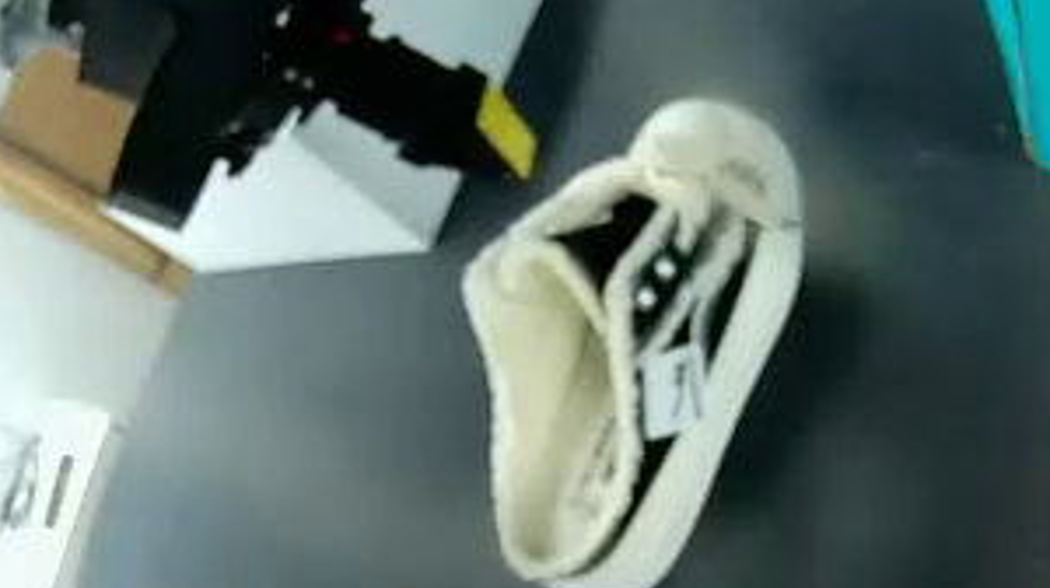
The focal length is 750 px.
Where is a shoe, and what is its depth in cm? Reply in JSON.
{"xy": [642, 334], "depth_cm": 28.1}
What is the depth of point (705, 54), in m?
0.437
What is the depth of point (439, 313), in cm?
49.2
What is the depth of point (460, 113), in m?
0.262
